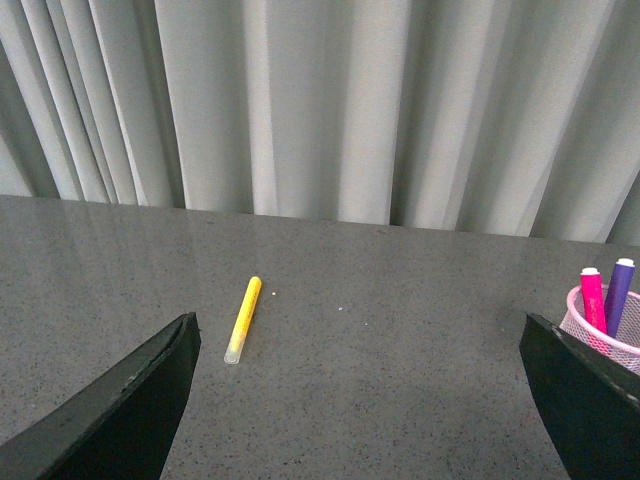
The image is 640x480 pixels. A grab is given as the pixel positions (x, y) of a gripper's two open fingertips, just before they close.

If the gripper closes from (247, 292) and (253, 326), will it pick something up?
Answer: No

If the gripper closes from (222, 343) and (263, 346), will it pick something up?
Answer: No

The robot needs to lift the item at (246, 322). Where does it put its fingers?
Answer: [[232, 315], [262, 317]]

